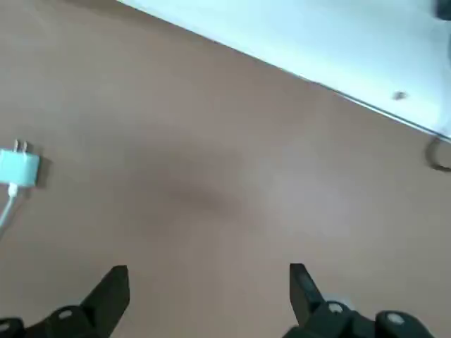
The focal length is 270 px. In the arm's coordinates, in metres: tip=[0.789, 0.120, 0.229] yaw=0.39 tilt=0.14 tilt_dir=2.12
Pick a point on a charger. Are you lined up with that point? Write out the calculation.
Charger: at (19, 165)
Going straight down, the gripper lands at: (224, 214)
Gap right in the picture ~ -0.275 m
Gap up in the picture ~ 0.069 m
Picture right, in the arm's axes = (cos(yaw), sin(yaw)) = (cos(0.39), sin(0.39)) = (0.925, 0.380)
Picture up, in the arm's axes = (-sin(yaw), cos(yaw)) = (-0.380, 0.925)
Move = gap right * picture right + gap up * picture up = -0.275 * (0.925, 0.380) + 0.069 * (-0.380, 0.925) = (-0.281, -0.041) m
Target = tip + move = (0.789, 0.120) + (-0.281, -0.041) = (0.508, 0.079) m
Length of the move = sqrt((-0.281)**2 + (-0.041)**2) = 0.284 m
Lined up (within 0.02 m)? 0.284 >= 0.02, so no
